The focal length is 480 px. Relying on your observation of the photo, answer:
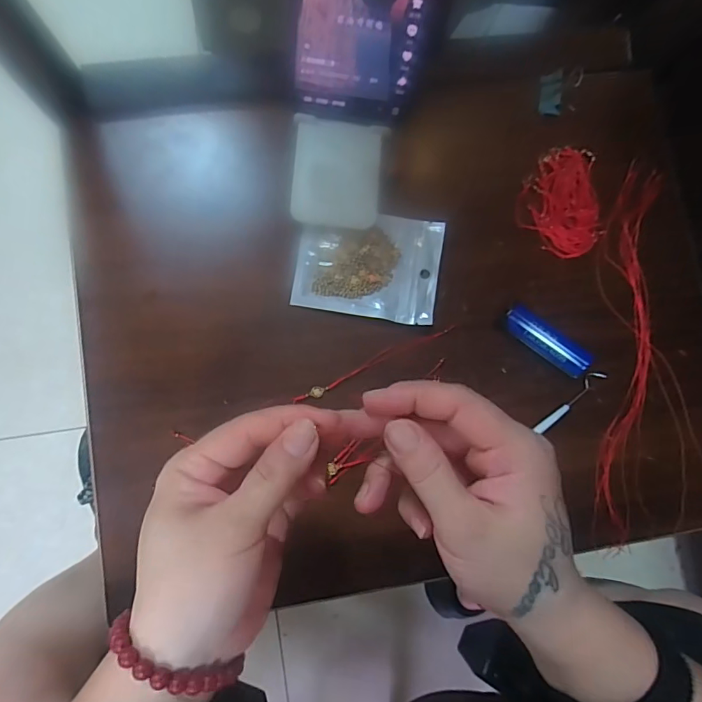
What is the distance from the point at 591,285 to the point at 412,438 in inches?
9.78

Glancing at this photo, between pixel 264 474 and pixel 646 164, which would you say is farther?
pixel 646 164

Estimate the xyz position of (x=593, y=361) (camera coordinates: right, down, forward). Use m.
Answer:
(0.185, 0.009, 0.371)

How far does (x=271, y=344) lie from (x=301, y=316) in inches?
1.21

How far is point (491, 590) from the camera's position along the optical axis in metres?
0.207

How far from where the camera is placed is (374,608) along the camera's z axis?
27.77 inches

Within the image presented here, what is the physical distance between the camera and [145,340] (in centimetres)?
34.3

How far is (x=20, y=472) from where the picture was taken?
688 mm

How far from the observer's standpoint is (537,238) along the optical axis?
0.392 metres

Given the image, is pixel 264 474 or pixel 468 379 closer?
pixel 264 474

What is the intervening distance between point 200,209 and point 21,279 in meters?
0.579

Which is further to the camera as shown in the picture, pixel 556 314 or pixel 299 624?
pixel 299 624

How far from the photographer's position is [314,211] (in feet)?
1.221

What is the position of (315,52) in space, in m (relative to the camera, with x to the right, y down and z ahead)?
(-0.022, -0.181, 0.307)

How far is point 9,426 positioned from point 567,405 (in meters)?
0.829

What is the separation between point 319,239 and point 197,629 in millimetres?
272

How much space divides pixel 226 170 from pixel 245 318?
0.118 metres

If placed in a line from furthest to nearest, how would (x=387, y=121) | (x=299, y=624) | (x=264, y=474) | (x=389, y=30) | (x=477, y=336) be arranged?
1. (x=299, y=624)
2. (x=477, y=336)
3. (x=387, y=121)
4. (x=389, y=30)
5. (x=264, y=474)

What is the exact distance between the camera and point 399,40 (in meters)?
0.303

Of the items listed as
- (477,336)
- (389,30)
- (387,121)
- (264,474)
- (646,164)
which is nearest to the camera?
(264,474)

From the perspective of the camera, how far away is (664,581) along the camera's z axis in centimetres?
75.4

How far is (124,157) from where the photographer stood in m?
0.367

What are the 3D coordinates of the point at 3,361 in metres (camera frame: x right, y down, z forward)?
(-0.566, 0.019, 0.758)
